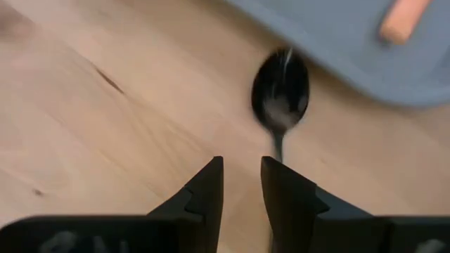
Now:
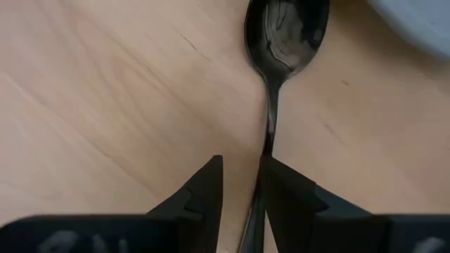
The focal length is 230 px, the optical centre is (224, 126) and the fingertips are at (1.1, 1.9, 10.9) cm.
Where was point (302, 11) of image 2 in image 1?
[291, 84]
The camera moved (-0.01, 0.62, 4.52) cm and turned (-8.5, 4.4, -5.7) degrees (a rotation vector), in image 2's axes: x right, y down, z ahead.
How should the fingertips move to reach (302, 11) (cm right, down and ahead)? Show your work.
Same point in image 1: (291, 84)
Lens distortion: small
Without the rotation = (291, 84) rotated by (8.5, -4.4, 5.7) degrees = (280, 55)
Parallax in y = 55 - 11 = 44 px
Pixels from centre = 55 - 126 = -71 px
Depth = (focal length × move down - pixels from centre × move ahead) / parallax = (230 × 0.62 - (-71) × 4.52) / 44 = (142.6 - (-320.92)) / 44 = 463.52 / 44 = 10.5 cm
Right of the camera = (x - centre x) × depth / focal length = (302 - 224) × 10.5 / 230 = 3.6 cm
Down from the camera = (y - centre y) × depth / focal length = (11 - 126) × 10.5 / 230 = -5.2 cm
Offset = (right, down, depth) - fingertips = (3.6, -5.2, 10.5) - (1.1, 1.9, 10.9) = (2.5, -7.1, -0.4) cm
Between the fingers? no
